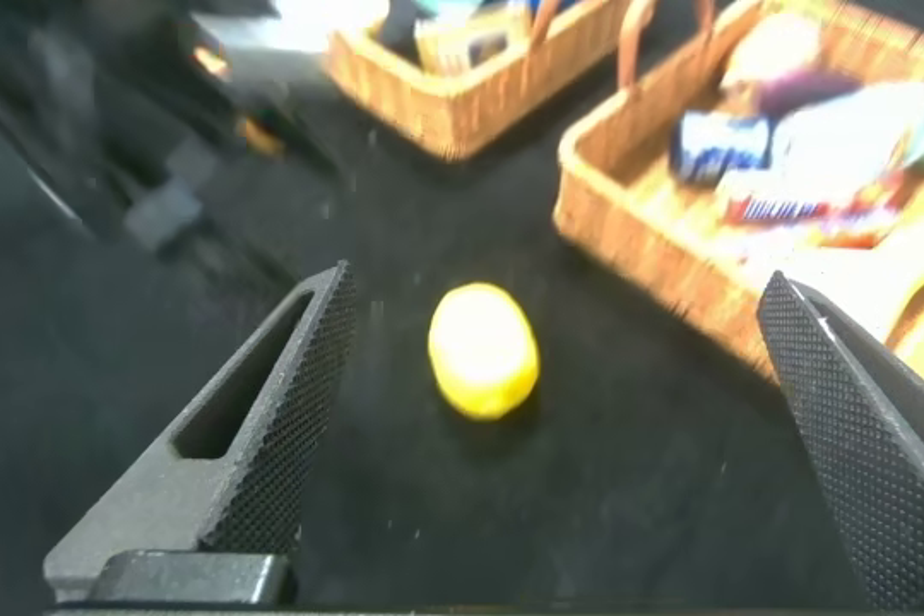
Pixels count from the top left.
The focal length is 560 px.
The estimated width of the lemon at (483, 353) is 0.06 m.
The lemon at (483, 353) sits 0.32 m from the camera.
